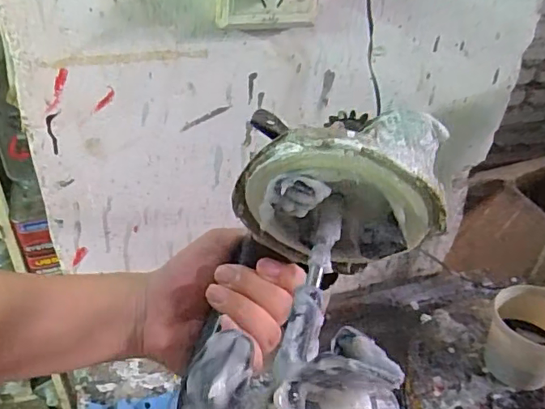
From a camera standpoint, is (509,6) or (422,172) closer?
(422,172)

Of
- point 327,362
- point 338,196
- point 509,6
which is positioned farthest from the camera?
point 509,6

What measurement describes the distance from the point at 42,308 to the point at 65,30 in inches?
9.27

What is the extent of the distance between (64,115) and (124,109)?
0.06 meters

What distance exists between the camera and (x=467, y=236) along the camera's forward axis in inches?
41.98

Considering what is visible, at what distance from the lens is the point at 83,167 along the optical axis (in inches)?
20.28

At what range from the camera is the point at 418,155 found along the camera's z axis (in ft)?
0.88

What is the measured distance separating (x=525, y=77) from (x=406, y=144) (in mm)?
1251

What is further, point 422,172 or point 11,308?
point 11,308

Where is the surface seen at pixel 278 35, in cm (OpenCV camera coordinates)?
(0.4, -15.6, 48.5)

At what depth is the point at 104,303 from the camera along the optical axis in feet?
1.21

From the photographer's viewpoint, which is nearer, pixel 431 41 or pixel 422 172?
pixel 422 172

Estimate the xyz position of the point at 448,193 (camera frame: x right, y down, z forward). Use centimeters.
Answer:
(21.4, -1.4, 67.2)

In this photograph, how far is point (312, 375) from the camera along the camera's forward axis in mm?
231

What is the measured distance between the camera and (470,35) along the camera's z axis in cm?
52.5

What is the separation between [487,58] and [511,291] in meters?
0.23

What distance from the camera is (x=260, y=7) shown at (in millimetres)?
441

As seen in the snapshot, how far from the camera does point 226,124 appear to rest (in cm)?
53.4

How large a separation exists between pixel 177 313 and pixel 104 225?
24.1 centimetres

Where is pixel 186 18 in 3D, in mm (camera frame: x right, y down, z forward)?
(-76, -164, 454)

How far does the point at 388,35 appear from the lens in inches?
20.00

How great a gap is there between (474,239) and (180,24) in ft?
2.60

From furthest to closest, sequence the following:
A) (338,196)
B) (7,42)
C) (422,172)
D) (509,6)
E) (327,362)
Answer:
(509,6) → (7,42) → (338,196) → (422,172) → (327,362)
